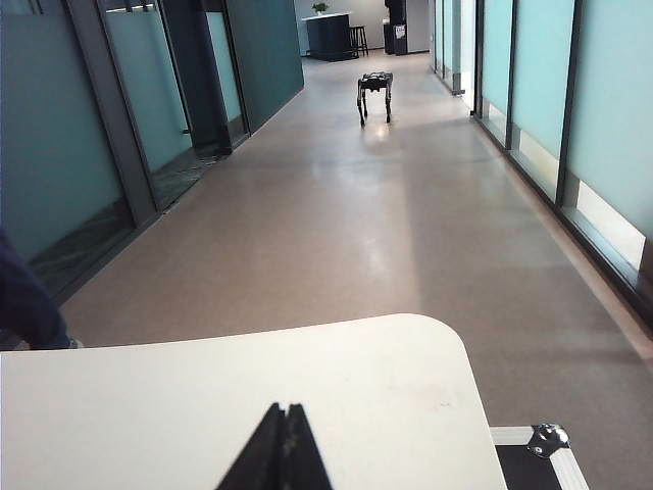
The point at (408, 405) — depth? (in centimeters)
32.9
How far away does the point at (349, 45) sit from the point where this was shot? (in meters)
7.497
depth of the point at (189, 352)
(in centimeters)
40.9
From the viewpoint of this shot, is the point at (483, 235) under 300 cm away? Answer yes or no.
Yes.
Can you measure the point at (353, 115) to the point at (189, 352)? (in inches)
195.1
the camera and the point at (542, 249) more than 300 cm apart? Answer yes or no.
No.
